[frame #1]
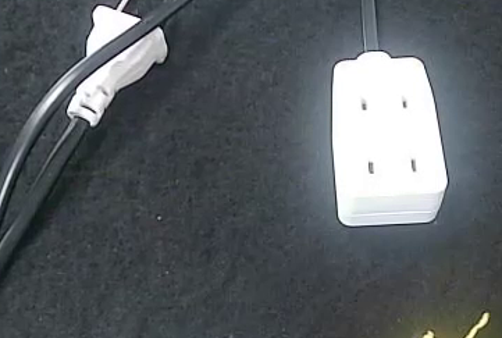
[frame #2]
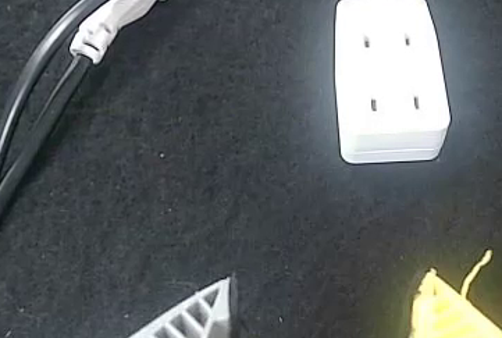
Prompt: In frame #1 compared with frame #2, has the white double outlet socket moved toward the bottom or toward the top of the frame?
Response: toward the bottom

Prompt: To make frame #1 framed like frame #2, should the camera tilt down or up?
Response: down

